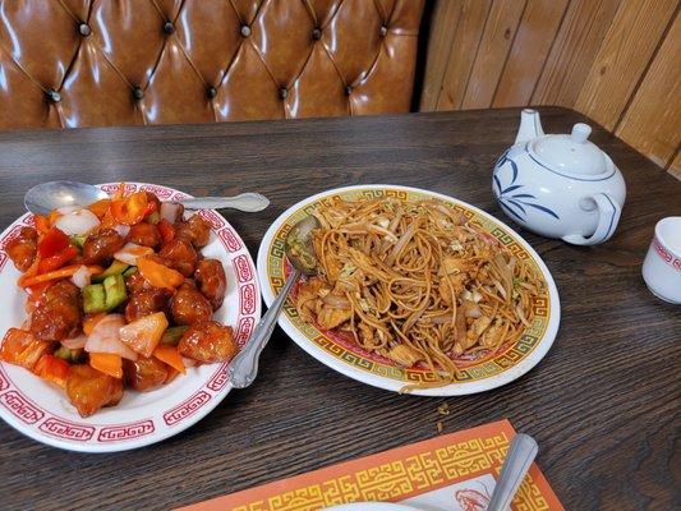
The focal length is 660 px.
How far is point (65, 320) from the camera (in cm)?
45.8
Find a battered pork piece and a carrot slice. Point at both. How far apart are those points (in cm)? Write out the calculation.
Battered pork piece: pixel (58, 313), depth ≈ 45.6 cm
Carrot slice: pixel (54, 275), depth ≈ 49.2 cm
Gap across the image ≈ 3.1 cm
Depth gap = 49.2 − 45.6 = 3.6 cm
Distance = √(gap across the image² + depth gap²) = √(3.1² + 3.6²) = 4.8 cm
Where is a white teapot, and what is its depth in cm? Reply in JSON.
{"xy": [560, 184], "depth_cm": 61.4}
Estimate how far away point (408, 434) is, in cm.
47.2
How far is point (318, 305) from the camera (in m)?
0.535
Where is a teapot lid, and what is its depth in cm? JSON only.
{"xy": [570, 152], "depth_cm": 62.2}
